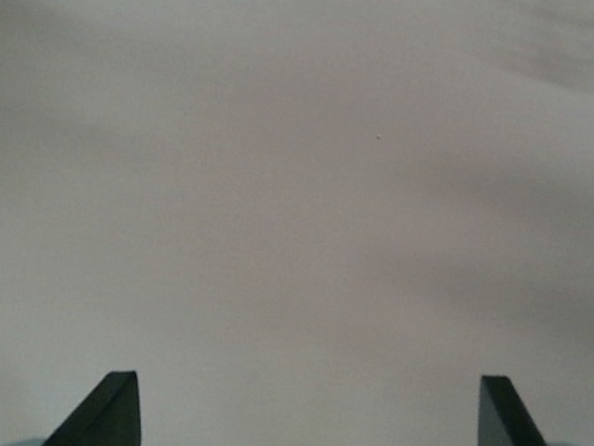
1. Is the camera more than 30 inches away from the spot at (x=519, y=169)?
No
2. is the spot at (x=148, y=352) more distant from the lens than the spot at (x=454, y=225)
Yes
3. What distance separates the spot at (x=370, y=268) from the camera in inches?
About 21.7 inches
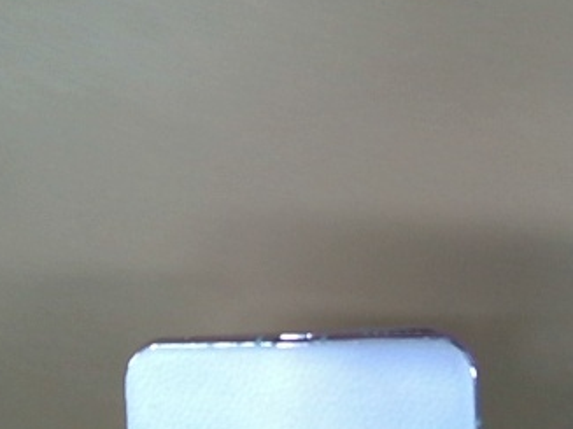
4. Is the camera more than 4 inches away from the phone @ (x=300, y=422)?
Yes
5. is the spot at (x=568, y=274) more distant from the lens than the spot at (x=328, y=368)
Yes
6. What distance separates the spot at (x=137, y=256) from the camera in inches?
About 10.1 inches
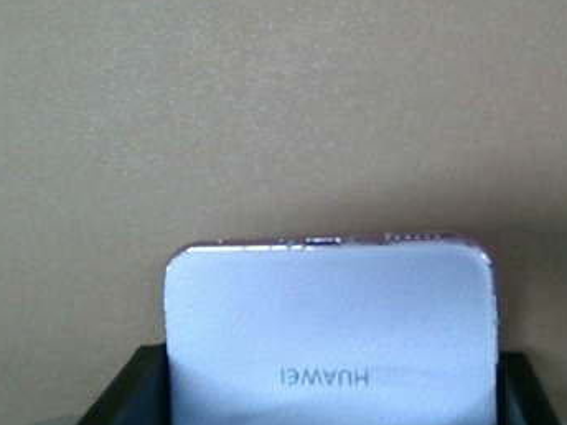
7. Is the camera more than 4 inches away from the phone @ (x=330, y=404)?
Yes
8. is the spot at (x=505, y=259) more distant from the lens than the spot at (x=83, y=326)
No
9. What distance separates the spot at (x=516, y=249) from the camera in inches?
About 5.9 inches
